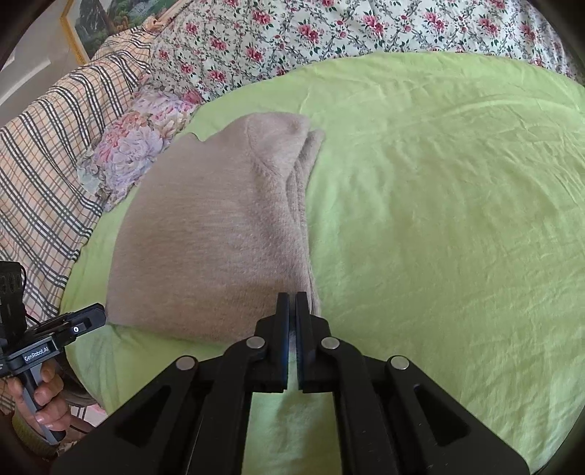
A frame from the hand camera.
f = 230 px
Question: Which of these is closer to the viewer: the surface at [132, 258] or the surface at [319, 65]?
A. the surface at [132, 258]
B. the surface at [319, 65]
Answer: A.

Question: does the surface at [316, 396] sit further than 0.2 m away from the lens
A. Yes
B. No
Answer: B.

Question: How far is the surface at [288, 254] to the surface at [378, 224]?
A. 0.041 m
B. 0.125 m
C. 0.023 m
D. 0.072 m
Answer: D.

